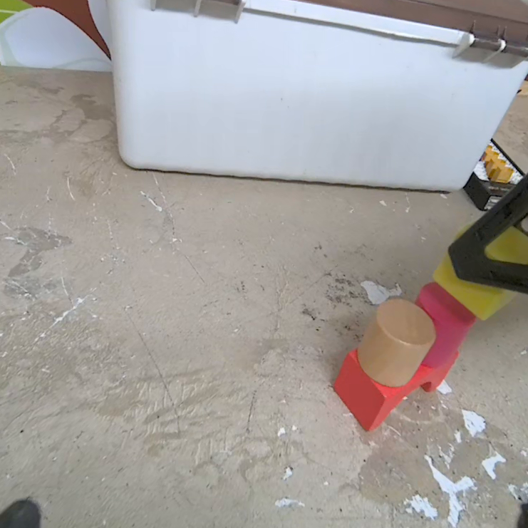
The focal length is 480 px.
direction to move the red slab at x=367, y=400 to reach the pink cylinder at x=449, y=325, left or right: right
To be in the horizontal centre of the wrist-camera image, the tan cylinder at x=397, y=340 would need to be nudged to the left.
